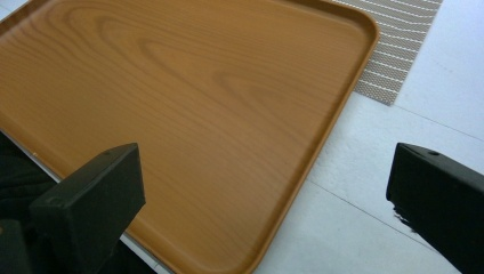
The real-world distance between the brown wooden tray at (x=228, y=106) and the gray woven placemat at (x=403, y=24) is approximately 0.188m.
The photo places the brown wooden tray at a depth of 0.211m.
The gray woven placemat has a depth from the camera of 0.237m.
